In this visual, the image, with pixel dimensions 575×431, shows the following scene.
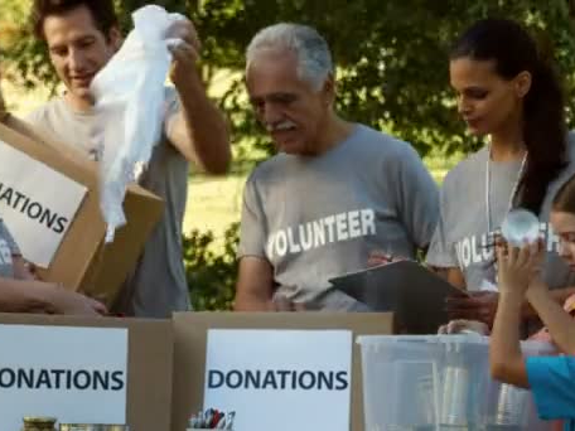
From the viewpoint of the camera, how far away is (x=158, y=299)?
737 centimetres

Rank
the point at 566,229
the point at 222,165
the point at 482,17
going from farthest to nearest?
the point at 482,17 > the point at 222,165 > the point at 566,229

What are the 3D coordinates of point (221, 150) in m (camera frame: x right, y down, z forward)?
(-0.19, -0.18, 7.20)

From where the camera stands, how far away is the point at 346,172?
23.0 feet

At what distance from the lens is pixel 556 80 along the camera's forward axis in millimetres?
6766

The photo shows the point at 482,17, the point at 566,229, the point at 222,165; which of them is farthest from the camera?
the point at 482,17

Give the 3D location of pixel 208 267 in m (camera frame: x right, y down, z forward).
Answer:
(-0.33, 0.22, 10.86)

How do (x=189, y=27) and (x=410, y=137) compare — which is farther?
(x=410, y=137)

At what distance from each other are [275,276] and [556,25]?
3192 millimetres

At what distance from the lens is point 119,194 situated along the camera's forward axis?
6.61 meters

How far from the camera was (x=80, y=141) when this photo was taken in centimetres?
736

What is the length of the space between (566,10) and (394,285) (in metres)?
3.92

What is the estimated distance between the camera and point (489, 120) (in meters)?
6.64

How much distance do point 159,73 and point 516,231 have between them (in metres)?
1.30

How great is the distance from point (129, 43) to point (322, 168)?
65 cm

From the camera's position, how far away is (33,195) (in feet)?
22.5

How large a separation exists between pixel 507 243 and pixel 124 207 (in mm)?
1277

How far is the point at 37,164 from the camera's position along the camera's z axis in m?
6.85

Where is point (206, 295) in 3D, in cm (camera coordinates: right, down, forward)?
(-34, 34, 1085)

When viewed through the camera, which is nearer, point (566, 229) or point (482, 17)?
point (566, 229)

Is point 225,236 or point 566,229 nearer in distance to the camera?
point 566,229

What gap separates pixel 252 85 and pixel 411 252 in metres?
0.64

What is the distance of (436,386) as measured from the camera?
5957 mm
